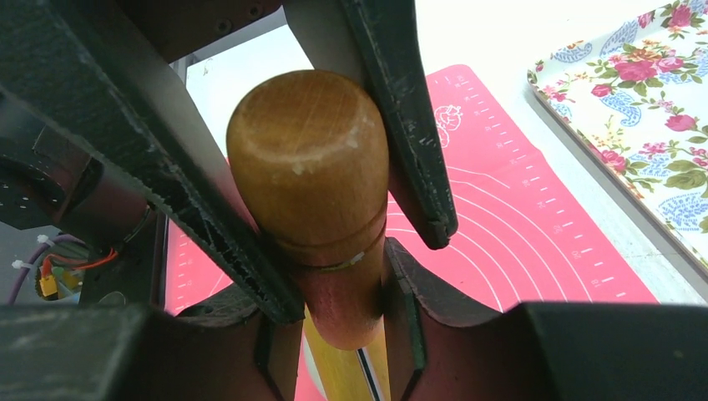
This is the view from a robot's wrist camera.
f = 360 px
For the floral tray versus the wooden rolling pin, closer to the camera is the wooden rolling pin.
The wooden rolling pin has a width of 24 millimetres.
